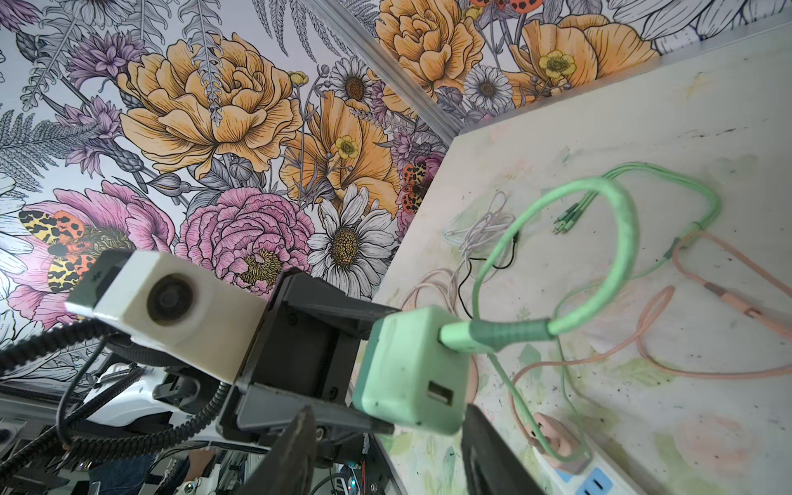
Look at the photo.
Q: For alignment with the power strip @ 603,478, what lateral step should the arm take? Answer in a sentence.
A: With respect to the gripper tips, the lateral displacement of the power strip @ 603,478 is 7.6 inches to the right.
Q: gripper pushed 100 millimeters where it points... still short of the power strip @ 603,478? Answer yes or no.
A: No
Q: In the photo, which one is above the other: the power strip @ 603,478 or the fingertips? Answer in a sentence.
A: The fingertips appear above the power strip @ 603,478 in the photo.
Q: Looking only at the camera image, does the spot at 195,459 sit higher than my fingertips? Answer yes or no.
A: No.
